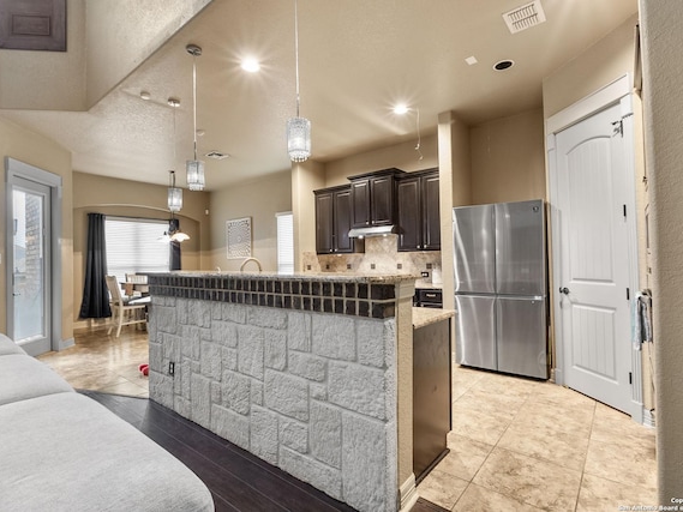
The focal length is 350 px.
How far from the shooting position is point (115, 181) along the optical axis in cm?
681

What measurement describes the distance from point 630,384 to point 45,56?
6.50m

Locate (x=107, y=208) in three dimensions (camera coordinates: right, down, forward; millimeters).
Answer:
(-4657, -952, 6921)

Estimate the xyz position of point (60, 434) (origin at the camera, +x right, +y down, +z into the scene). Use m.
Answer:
(-0.78, 0.50, 0.97)

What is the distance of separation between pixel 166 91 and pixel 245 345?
9.42 feet

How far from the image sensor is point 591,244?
3040mm

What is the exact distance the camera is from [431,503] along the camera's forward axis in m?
1.72

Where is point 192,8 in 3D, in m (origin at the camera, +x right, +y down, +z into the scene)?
(-1.07, -1.77, 2.50)

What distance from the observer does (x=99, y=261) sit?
6.64m

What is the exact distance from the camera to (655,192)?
965 mm

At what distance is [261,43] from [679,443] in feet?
10.7

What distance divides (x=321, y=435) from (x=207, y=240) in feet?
24.5

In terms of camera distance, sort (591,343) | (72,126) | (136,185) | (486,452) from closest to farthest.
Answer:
(486,452), (591,343), (72,126), (136,185)

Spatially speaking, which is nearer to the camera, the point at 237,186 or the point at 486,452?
the point at 486,452

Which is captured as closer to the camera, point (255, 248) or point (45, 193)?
point (45, 193)

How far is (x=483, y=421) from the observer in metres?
2.62

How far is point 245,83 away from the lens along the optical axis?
3.44 metres

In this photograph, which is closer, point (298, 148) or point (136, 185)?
point (298, 148)

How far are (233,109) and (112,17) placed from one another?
1.39m

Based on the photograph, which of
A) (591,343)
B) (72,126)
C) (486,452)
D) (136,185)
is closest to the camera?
(486,452)

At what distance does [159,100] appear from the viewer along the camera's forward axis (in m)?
3.72

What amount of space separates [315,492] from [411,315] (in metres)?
1.01

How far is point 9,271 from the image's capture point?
4063 mm
